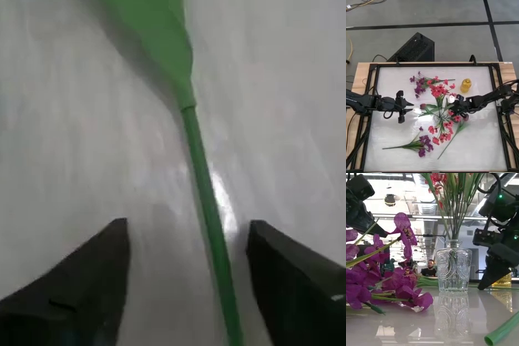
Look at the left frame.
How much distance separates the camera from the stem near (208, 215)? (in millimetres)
94 millimetres.
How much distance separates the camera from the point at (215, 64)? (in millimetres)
101 millimetres.
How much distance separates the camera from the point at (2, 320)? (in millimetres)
35 millimetres.
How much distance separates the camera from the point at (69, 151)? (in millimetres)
94 millimetres.
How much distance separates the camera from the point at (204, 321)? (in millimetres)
91 millimetres.
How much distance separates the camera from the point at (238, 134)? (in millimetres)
99 millimetres.
